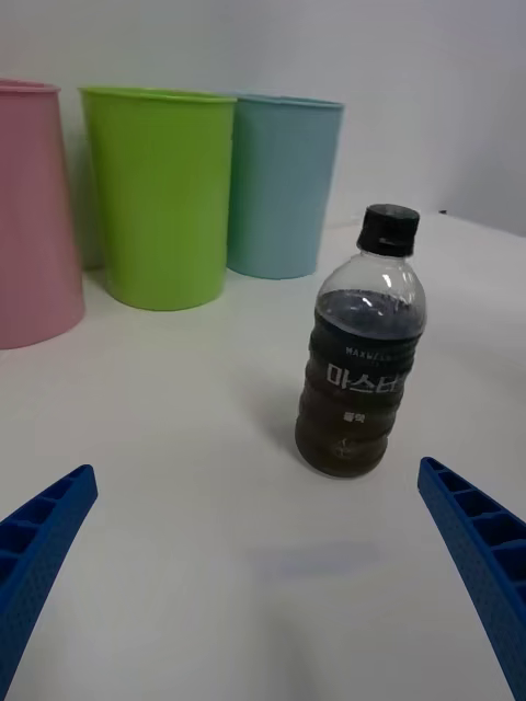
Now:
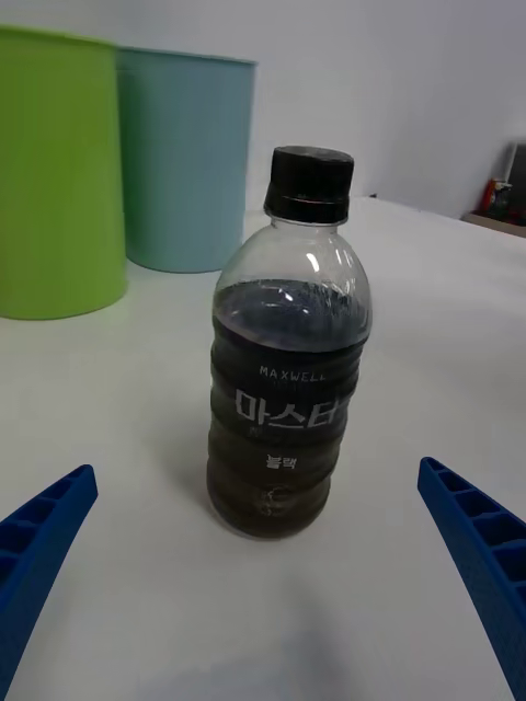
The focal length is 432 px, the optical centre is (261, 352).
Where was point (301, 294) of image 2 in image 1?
[378, 302]
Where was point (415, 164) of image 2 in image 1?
[487, 182]
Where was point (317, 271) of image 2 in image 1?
[389, 286]
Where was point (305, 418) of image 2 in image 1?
[374, 386]
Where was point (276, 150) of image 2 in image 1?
[368, 209]
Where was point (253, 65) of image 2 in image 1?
[341, 108]
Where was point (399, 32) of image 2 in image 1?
[477, 60]
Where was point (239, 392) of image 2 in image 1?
[330, 365]
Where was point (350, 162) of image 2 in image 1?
[416, 218]
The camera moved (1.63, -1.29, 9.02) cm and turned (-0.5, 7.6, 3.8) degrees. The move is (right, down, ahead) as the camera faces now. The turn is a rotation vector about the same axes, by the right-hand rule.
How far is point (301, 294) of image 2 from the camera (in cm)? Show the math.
Same point in image 1: (378, 302)
Lens distortion: small
Corrected for the turn = (378, 302) rotated by (0.5, -7.6, -3.8) degrees = (315, 294)
Shift in x = 315 - 301 = 14 px
Pixels from centre = 315 - 261 = 54 px
Depth = (focal length × move right - pixels from centre × move ahead) / shift = (432 × 1.63 - 54 × 9.02) / 14 = (704.16 - 487.08) / 14 = 217.08 / 14 = 15.5 cm
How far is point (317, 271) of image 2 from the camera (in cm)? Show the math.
Same point in image 1: (389, 286)
Lens distortion: small
Corrected for the turn = (389, 286) rotated by (0.5, -7.6, -3.8) degrees = (324, 278)
Shift in x = 324 - 317 = 7 px, too small to triangulate
Estimated depth ≈ 15.8 cm
